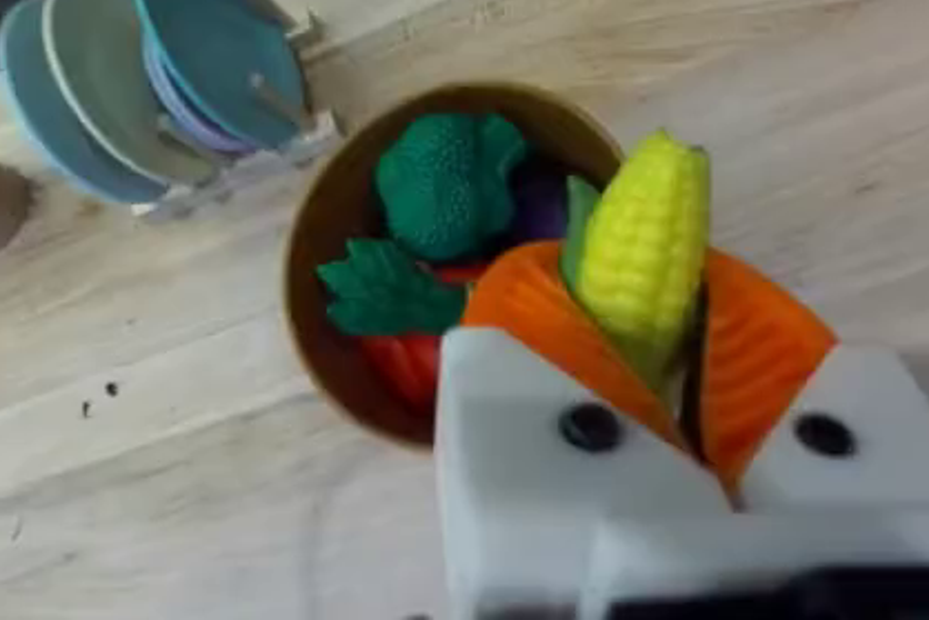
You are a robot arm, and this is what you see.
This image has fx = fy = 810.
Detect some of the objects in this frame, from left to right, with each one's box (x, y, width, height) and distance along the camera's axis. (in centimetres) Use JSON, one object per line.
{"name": "plate", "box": [142, 38, 109, 115], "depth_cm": 38.5}
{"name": "brown bowl", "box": [284, 84, 338, 365], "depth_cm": 32.7}
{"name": "red toy vegetable", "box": [358, 264, 129, 147], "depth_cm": 33.0}
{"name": "green toy broccoli", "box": [376, 113, 151, 149], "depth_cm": 29.1}

